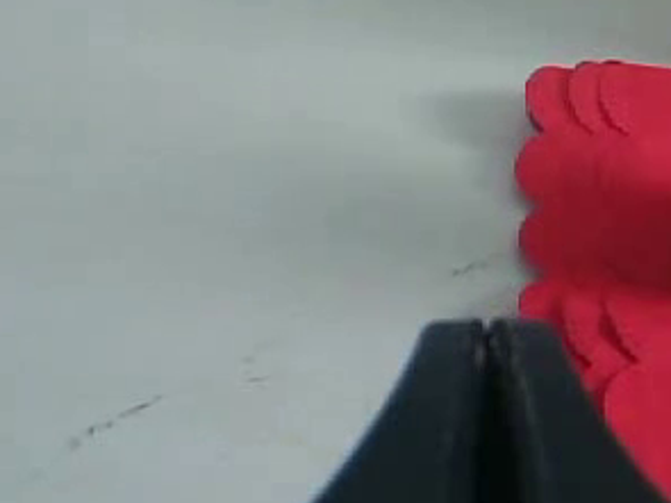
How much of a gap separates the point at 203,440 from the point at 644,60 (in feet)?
0.866

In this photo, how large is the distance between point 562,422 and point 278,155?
0.345m

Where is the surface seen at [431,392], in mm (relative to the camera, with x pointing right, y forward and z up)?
(8, 99, -12)

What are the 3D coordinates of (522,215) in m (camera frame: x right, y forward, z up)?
(0.068, 0.406, 0.013)

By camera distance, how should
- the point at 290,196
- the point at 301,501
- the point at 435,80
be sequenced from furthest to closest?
the point at 435,80 > the point at 290,196 > the point at 301,501

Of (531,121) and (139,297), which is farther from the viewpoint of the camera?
(531,121)

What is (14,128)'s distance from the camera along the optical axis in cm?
44.6

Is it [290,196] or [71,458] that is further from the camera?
[290,196]

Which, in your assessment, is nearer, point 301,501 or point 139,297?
point 301,501

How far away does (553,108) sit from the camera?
0.426m

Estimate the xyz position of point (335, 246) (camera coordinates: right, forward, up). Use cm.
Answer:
(0.0, 39.4, 0.2)

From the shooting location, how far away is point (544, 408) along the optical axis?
0.096 meters

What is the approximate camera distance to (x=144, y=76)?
47.2 cm

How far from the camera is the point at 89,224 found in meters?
0.405

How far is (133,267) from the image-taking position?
390mm

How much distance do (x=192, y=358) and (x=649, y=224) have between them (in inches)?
6.39

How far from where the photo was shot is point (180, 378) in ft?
1.162

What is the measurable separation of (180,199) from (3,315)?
0.072 meters

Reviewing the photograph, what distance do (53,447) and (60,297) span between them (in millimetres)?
59

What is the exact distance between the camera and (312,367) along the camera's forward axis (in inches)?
14.00

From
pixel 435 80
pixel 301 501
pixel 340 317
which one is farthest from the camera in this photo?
pixel 435 80

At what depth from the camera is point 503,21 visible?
1.659ft

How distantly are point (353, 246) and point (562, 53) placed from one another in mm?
156
